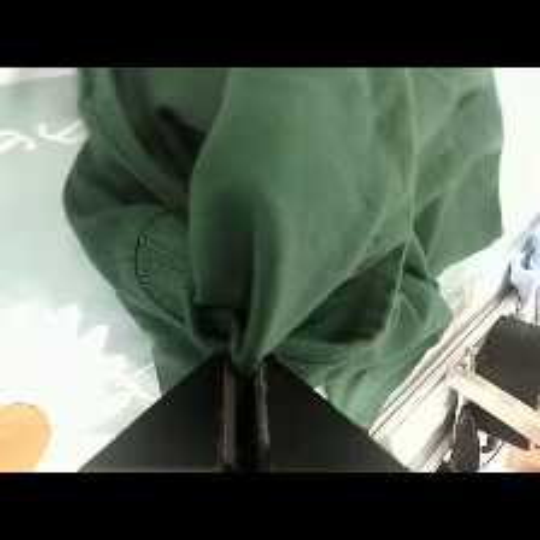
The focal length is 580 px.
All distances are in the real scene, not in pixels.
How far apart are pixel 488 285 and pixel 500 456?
0.911ft

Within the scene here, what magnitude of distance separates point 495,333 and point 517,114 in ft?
0.78

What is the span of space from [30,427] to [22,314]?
49 millimetres

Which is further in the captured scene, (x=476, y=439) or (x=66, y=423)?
(x=476, y=439)

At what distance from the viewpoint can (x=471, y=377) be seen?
0.61 m

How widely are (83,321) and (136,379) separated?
0.149 feet

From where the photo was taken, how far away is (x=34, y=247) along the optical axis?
0.685 ft

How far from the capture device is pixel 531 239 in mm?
704

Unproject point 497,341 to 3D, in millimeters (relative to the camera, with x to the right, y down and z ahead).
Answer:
(269, 68, 634)

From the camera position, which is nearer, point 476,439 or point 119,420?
point 119,420

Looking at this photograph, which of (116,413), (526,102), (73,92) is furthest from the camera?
(526,102)

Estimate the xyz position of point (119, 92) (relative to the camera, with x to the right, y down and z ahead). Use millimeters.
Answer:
(-47, -66, 205)

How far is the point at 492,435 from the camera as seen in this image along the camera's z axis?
0.65 m

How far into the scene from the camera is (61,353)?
23.0 cm

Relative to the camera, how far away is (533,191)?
66.2cm

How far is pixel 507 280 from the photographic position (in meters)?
0.68

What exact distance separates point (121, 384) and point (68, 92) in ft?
0.41

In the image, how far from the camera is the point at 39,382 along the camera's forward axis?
22.6 centimetres

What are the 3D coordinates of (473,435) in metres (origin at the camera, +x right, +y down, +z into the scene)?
(0.256, 0.180, 0.669)

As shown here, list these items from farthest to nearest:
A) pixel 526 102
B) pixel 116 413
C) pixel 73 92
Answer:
1. pixel 526 102
2. pixel 116 413
3. pixel 73 92

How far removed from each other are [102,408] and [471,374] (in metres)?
0.47

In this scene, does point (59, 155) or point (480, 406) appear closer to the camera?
point (59, 155)

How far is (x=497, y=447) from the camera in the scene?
73.1 centimetres
